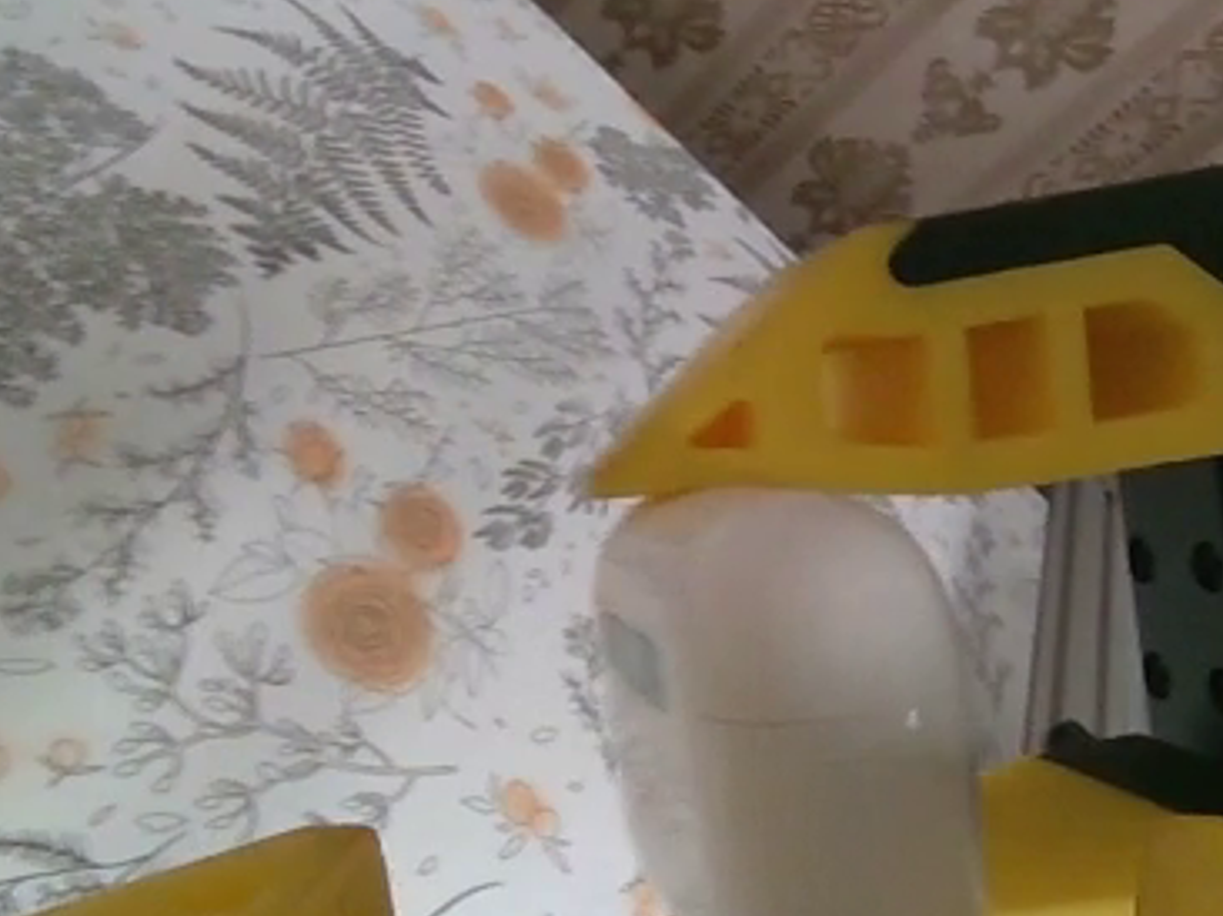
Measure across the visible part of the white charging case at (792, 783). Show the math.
Actual size ≈ 3.0 cm
Endpoints: (626, 807), (987, 756)
Apparent size = √((987 − 626)² + (807 − 756)²) = 365 px
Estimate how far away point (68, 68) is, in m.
0.404
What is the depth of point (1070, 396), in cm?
11.7
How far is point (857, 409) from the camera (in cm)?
12.5
